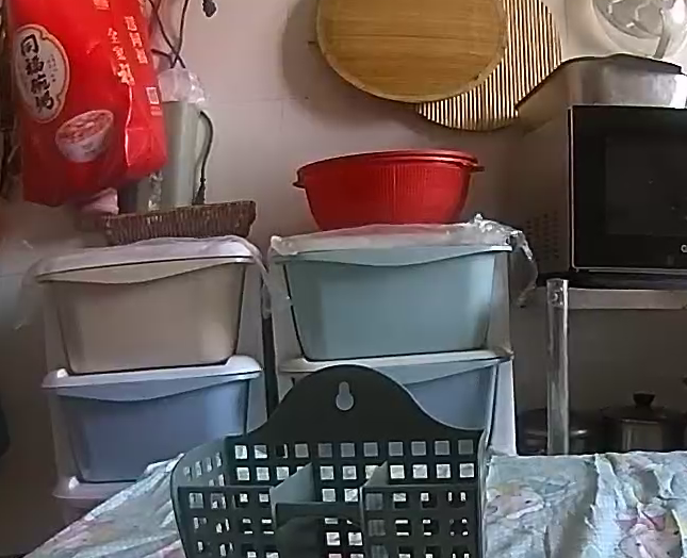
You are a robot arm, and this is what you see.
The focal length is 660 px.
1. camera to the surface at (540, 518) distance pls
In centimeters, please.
52.9 cm.
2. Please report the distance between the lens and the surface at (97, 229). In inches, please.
39.3 in.
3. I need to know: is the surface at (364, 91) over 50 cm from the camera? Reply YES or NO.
YES.
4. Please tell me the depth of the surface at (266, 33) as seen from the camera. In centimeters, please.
127.0 cm.
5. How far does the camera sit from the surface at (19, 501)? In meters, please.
1.177 m.
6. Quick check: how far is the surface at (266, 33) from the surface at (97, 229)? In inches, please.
21.1 in.
